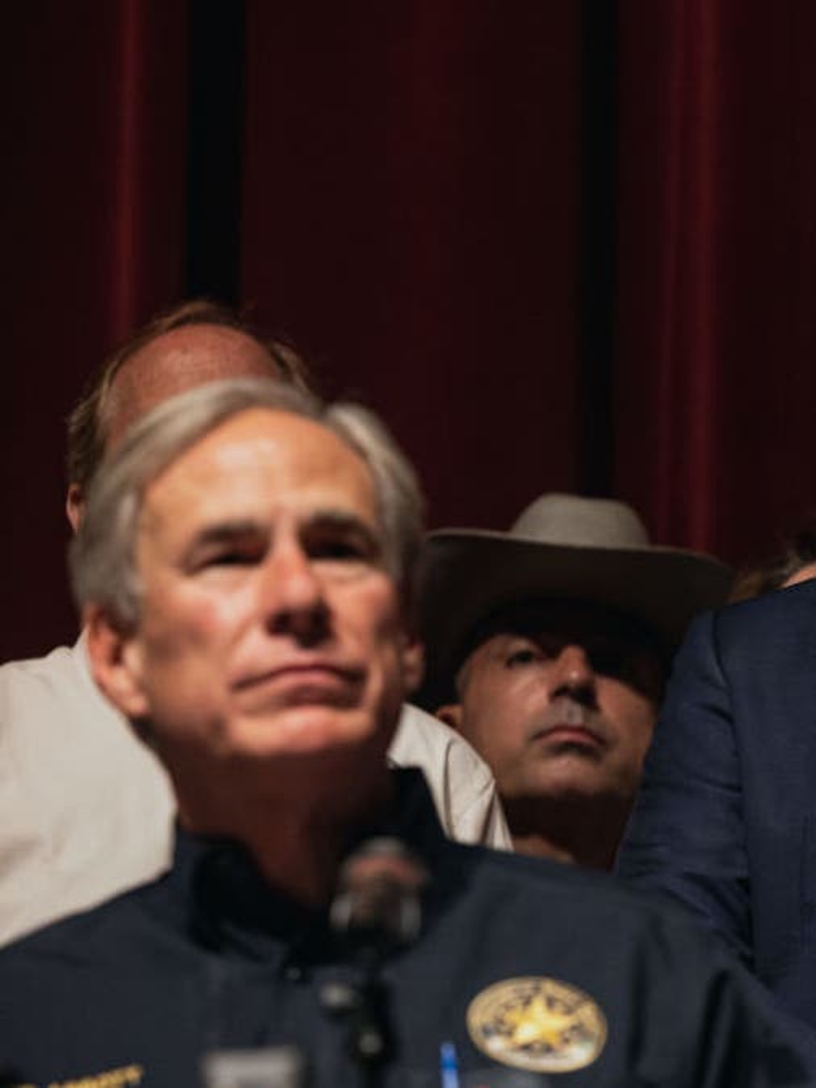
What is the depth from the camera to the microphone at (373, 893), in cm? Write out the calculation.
Edge pixels: (379, 836), (379, 948)
Actual span across the view ≈ 6.4 cm
Span in pixels = 948 - 836 = 112 px
Focal length ≈ 6020 px
Distance = focal length · actual span / span in pixels = 6020 · 6.4 / 112 = 344.0 cm
